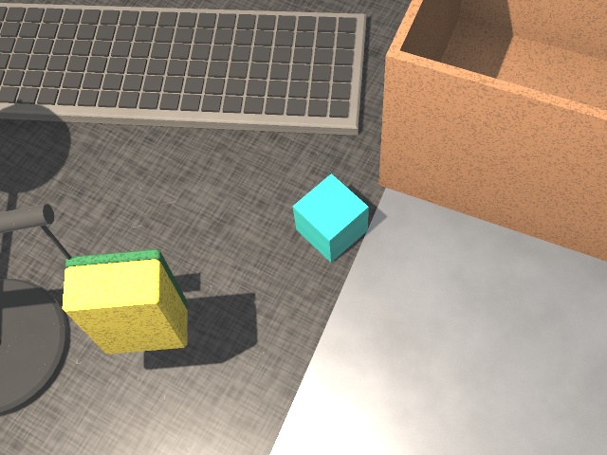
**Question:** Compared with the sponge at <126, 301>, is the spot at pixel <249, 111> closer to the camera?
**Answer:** no

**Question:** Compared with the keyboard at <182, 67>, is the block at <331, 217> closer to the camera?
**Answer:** yes

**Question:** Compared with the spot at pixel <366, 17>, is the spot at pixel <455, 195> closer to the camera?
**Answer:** yes

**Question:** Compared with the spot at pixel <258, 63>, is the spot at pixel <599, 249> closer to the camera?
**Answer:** yes

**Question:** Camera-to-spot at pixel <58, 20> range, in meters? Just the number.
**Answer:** 0.726

